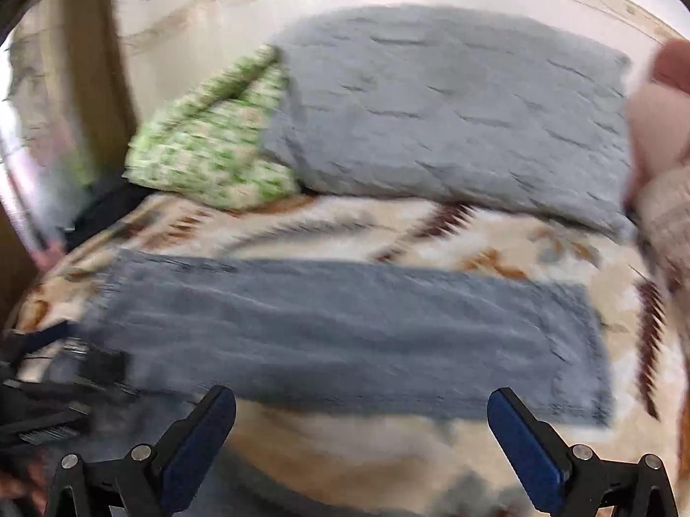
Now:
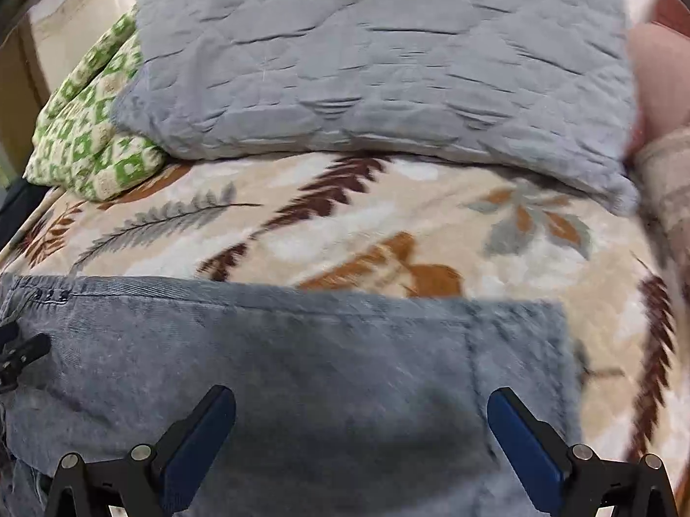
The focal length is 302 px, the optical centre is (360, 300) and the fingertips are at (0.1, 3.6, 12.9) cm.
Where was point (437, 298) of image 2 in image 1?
[516, 279]
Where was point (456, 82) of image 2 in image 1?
[515, 157]
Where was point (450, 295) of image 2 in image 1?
[522, 282]
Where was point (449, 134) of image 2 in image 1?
[511, 192]
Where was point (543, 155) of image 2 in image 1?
[568, 205]
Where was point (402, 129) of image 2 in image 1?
[482, 187]
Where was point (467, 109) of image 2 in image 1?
[521, 175]
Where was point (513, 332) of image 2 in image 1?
[559, 295]
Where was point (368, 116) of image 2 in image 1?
[462, 177]
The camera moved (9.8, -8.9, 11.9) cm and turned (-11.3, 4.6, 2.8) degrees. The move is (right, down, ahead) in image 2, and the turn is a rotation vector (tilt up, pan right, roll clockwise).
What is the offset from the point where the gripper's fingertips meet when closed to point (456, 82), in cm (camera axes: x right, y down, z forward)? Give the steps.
Same point in image 1: (515, 157)
Lens distortion: too large to triangulate
Depth ≈ 20.4 cm
Right of the camera ≈ 8.5 cm
Down from the camera ≈ -19.3 cm
Offset = (right, down, depth) - fingertips = (8.5, -19.3, 20.4) - (0.1, 3.6, 12.9) = (8.4, -22.9, 7.5) cm
Between the fingers? no
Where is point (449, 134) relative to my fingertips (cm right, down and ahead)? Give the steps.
Same point in image 1: (511, 192)
Lens distortion: too large to triangulate
Depth ≈ 23.7 cm
Right of the camera ≈ 8.1 cm
Down from the camera ≈ -15.3 cm
Offset = (right, down, depth) - fingertips = (8.1, -15.3, 23.7) - (0.1, 3.6, 12.9) = (8.0, -18.9, 10.8) cm
Between the fingers? no
